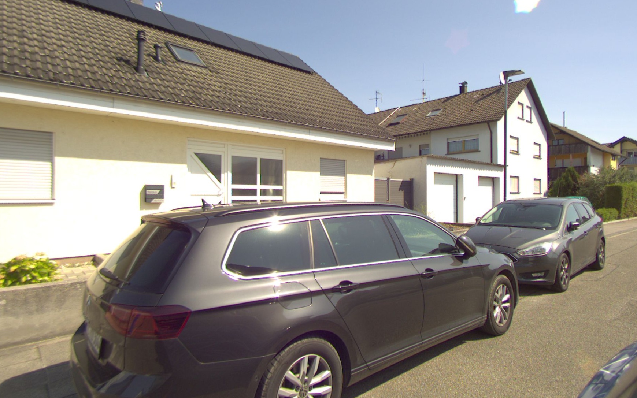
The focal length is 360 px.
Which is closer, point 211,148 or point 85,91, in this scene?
point 85,91

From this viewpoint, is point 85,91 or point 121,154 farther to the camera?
point 121,154

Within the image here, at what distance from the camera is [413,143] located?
31257 millimetres

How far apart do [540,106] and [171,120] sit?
101 ft

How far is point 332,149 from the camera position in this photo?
1137 centimetres

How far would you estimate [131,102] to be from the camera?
7.04m

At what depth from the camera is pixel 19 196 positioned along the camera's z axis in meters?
6.44

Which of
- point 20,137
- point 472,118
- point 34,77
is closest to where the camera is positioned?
point 34,77

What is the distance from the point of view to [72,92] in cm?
639

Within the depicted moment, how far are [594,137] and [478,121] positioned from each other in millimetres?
38415

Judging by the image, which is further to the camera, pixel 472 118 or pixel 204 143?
pixel 472 118

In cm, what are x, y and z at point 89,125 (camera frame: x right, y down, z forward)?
(-446, -139, 707)

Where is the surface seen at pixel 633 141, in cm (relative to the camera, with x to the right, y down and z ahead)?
(5157, -907, 5908)

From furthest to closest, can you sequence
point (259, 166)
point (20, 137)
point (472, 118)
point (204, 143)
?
point (472, 118) > point (259, 166) > point (204, 143) > point (20, 137)

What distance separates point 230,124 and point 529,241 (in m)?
6.45

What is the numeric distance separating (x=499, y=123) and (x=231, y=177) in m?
21.6

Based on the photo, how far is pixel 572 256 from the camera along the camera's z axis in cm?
608

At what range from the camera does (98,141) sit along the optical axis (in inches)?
283

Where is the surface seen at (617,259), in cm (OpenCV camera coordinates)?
(707, 137, 860)

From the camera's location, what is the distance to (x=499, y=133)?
24564 mm

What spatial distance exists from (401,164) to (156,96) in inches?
401

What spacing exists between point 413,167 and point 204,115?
9073mm

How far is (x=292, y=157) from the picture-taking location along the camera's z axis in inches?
407
